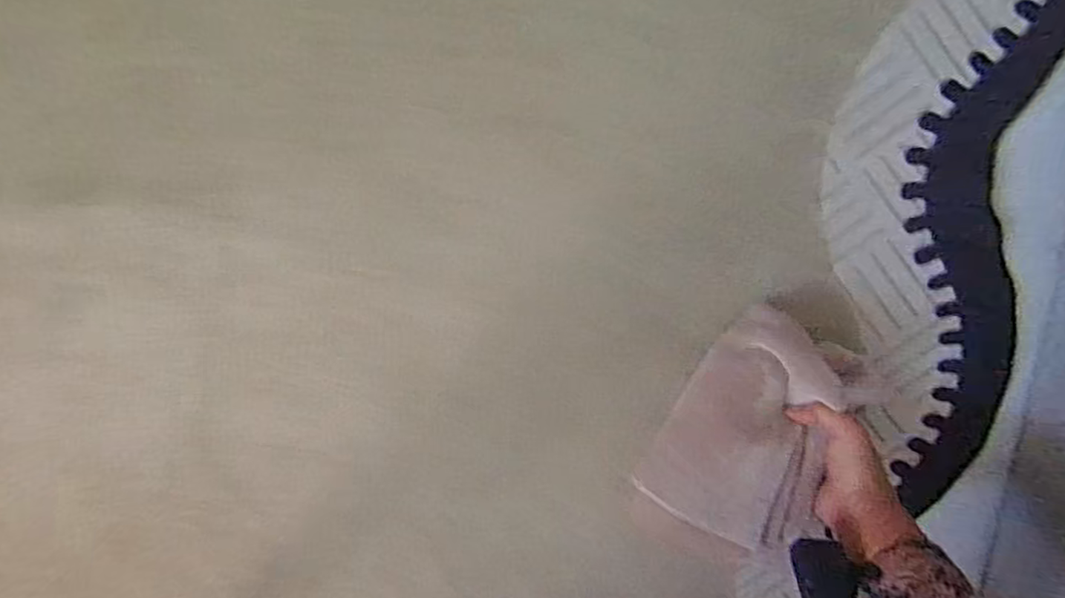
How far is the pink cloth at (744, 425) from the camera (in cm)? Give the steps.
Endpoints: (805, 328), (684, 525)
Actual span ≈ 19.7 cm
Apparent span = √((805 - 684)² + (525 - 328)²) = 231 px
Focal length ≈ 580 px
Distance from the camera = focal length · actual span / apparent span = 580 · 19.7 / 231 = 49.5 cm
